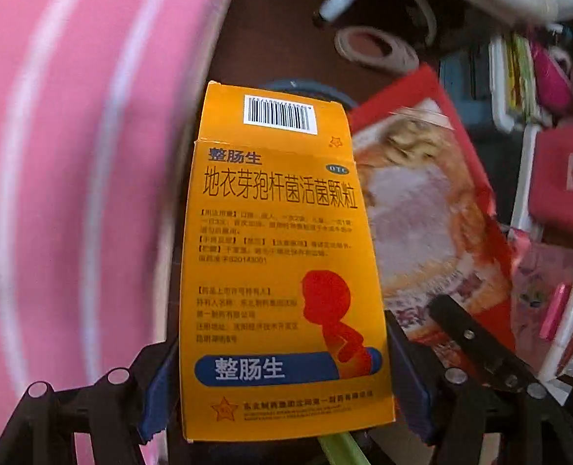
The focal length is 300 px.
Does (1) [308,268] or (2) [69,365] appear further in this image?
(2) [69,365]

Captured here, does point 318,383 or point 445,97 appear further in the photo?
point 445,97

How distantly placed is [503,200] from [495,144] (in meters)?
0.170

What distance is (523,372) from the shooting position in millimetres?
86

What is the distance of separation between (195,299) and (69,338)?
0.135 m

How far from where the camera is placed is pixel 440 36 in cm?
76.6

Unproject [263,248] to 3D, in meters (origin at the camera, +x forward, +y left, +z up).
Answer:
(0.106, 0.008, -0.006)

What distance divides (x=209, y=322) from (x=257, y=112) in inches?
3.76

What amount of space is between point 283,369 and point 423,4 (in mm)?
915

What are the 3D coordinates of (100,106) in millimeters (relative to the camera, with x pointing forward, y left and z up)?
(147, 112, 77)

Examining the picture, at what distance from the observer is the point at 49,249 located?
136 millimetres

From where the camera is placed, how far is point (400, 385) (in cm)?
8.6

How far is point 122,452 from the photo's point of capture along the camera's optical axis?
46 mm

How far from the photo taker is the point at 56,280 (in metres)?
0.142

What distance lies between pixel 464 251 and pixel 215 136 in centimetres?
15.2

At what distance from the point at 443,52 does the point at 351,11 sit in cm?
35.9

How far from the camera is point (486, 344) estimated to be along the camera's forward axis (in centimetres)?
11.9

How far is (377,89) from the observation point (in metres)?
0.713

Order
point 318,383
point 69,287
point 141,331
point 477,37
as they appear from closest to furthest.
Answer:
point 318,383
point 69,287
point 141,331
point 477,37

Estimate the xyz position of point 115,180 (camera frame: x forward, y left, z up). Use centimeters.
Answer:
(16.9, 10.9, 3.4)

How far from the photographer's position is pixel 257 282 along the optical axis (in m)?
0.100

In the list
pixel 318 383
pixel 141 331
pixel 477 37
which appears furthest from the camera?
pixel 477 37

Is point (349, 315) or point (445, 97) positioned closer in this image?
point (349, 315)
